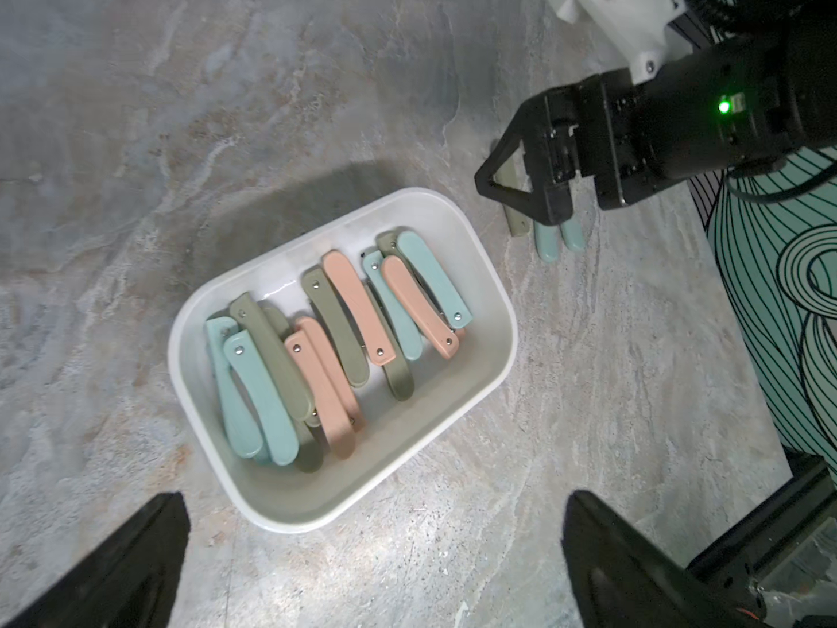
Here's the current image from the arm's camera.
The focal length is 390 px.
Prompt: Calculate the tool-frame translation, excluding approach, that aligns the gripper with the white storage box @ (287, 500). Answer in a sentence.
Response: The sideways and vertical offset from the gripper's axis to the white storage box @ (287, 500) is 5.6 cm left and 15.0 cm down.

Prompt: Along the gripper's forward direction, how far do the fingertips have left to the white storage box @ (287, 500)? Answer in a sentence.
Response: The axial distance from the jaws to the white storage box @ (287, 500) is 11.2 cm.

